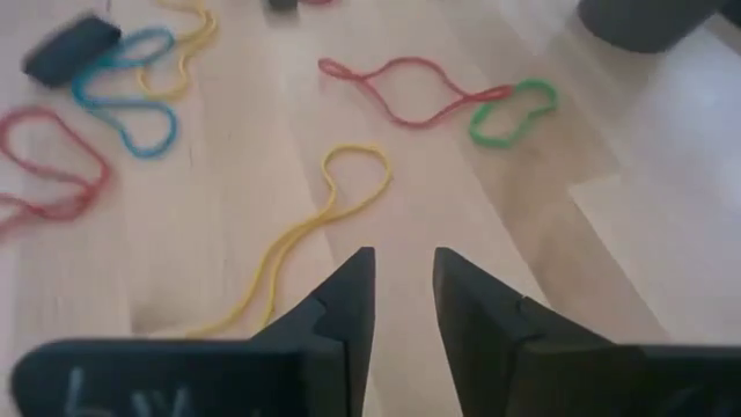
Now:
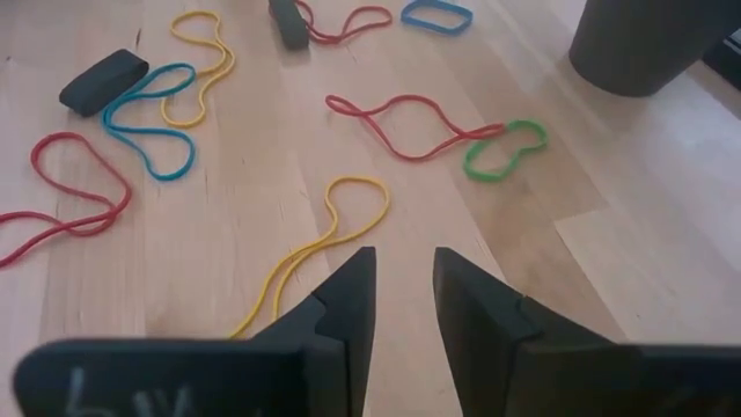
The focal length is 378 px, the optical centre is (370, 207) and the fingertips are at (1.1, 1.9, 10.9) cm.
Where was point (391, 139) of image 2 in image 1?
[391, 104]
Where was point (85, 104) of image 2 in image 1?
[53, 76]
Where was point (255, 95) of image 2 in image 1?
[240, 61]
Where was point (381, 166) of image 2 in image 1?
[380, 133]
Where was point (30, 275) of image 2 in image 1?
[0, 262]
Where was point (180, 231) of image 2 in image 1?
[163, 210]
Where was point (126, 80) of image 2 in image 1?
[97, 49]
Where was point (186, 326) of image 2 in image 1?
[176, 311]
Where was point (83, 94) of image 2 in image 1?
[51, 64]
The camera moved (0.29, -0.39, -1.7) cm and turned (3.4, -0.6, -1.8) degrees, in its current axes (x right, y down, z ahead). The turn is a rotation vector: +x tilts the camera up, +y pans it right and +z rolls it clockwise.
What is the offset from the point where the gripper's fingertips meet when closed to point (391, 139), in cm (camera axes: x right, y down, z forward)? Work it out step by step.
Match in image 1: (391, 104)
Lens distortion: small
Corrected for the turn = (391, 104) rotated by (-3.4, 0.6, 1.8) degrees = (397, 128)
Parallax in y = 128 − 139 = -11 px
Pixels from centre = 128 − 207 = -79 px
Depth = (focal length × move down − pixels from centre × move ahead) / parallax = (378 × (-0.39) − (-79) × (-1.7)) / (-11) = (-147.42 − 134.3) / (-11) = -281.72 / (-11) = 25.6 cm
Right of the camera = (x − centre x) × depth / focal length = (391 − 370) × 25.6 / 378 = 1.4 cm
Down from the camera = (y − centre y) × depth / focal length = (139 − 207) × 25.6 / 378 = -4.6 cm
Offset = (right, down, depth) − fingertips = (1.4, -4.6, 25.6) − (1.1, 1.9, 10.9) = (0.3, -6.5, 14.7) cm
Would closing now pinch that exact spot? no
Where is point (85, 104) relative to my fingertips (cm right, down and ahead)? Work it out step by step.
Match in image 1: (53, 76)
Lens distortion: small
Corrected for the turn = (53, 76) rotated by (-3.4, 0.6, 1.8) degrees = (69, 92)
Parallax in x = 69 − 85 = -16 px
Pixels from centre = 69 − 370 = -301 px
Depth = (focal length × move right − pixels from centre × move ahead) / parallax = (378 × 0.29 − (-301) × (-1.7)) / (-16) = (109.62 − 511.7) / (-16) = -402.08 / (-16) = 25.1 cm
Right of the camera ≈ -19.2 cm
Down from the camera ≈ -6.9 cm
Offset = (right, down, depth) − fingertips = (-19.2, -6.9, 25.1) − (1.1, 1.9, 10.9) = (-20.3, -8.8, 14.2) cm
Would closing now pinch that exact spot? no
